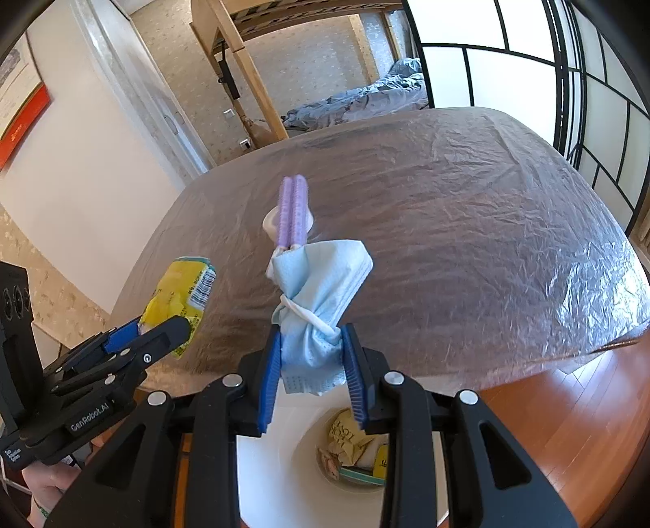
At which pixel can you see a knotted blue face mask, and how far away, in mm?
(317,301), 112 mm

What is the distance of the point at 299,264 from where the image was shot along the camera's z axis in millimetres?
124

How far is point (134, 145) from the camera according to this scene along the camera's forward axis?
0.441 m

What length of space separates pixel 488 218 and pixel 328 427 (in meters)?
0.420

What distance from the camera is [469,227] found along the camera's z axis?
181 millimetres

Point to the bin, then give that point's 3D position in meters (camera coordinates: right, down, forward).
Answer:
(284, 466), at (-0.040, 0.272, 0.280)

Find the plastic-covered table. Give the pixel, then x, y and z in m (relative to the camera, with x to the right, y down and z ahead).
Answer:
[466,227], at (0.131, -0.041, 0.182)

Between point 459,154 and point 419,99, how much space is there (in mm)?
1581

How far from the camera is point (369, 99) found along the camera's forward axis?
4.731ft

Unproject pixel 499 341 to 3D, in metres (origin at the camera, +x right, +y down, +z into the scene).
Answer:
(0.120, 0.042, 0.125)

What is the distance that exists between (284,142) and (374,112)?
4.009 ft

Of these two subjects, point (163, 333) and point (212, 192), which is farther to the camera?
point (212, 192)

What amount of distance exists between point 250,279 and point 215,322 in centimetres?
5.3

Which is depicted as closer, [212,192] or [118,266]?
[212,192]

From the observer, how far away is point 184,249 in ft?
1.056

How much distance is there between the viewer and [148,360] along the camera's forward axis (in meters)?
0.103

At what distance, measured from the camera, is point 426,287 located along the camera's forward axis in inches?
6.55

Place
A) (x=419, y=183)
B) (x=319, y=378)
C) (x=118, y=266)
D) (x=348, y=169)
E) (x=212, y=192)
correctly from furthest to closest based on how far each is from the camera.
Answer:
(x=118, y=266) > (x=212, y=192) > (x=348, y=169) > (x=419, y=183) > (x=319, y=378)

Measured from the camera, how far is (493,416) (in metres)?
0.052

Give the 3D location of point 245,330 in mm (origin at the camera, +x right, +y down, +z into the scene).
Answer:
(-56, 45, 199)
